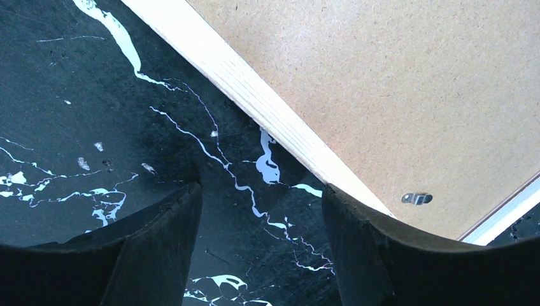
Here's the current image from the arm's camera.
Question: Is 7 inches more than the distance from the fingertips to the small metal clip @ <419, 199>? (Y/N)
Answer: Y

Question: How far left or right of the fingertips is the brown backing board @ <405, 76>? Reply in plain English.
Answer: The sideways correction needed to align the end effector with the brown backing board @ <405, 76> is 7.6 centimetres right.

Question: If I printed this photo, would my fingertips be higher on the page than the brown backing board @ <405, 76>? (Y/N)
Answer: N.

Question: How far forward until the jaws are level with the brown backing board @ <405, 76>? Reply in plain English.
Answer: Only counting the approach direction, the brown backing board @ <405, 76> is forward of the fingertip plane by 4.1 centimetres.

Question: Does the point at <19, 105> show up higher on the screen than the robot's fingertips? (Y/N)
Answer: Y.

